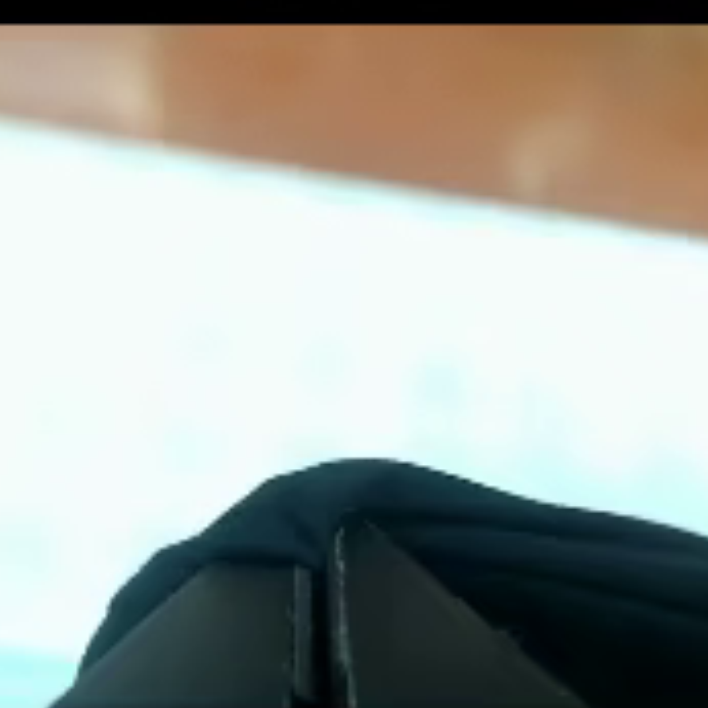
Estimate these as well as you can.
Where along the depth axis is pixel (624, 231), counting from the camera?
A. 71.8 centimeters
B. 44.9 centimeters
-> A
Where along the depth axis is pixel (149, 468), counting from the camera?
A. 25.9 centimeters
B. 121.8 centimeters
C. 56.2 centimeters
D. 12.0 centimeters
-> C
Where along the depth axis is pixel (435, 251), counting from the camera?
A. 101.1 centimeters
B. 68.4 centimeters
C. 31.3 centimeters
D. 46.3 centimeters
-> B
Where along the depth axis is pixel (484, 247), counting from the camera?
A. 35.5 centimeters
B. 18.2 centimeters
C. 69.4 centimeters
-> C
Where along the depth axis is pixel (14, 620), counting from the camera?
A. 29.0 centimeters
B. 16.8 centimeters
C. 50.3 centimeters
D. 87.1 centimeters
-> C
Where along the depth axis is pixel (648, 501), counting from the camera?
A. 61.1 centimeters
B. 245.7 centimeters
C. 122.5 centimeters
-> A
